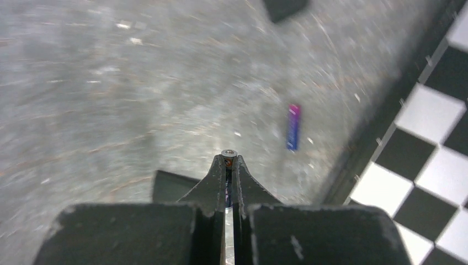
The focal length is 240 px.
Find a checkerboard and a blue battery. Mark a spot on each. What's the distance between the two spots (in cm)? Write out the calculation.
Checkerboard: pixel (413, 178), depth ~ 19.1 cm
Blue battery: pixel (294, 107), depth ~ 22.5 cm
Offset in the image plane ~ 10.6 cm
Depth offset = 22.5 - 19.1 = 3.4 cm
Straight-line distance = sqrt(offset in the image plane**2 + depth offset**2) = sqrt(10.6**2 + 3.4**2) = 11.1 cm
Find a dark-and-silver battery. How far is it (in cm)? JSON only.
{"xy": [229, 154], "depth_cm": 14.5}
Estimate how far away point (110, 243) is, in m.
0.031
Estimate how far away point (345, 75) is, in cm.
22.0
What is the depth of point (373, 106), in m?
0.216
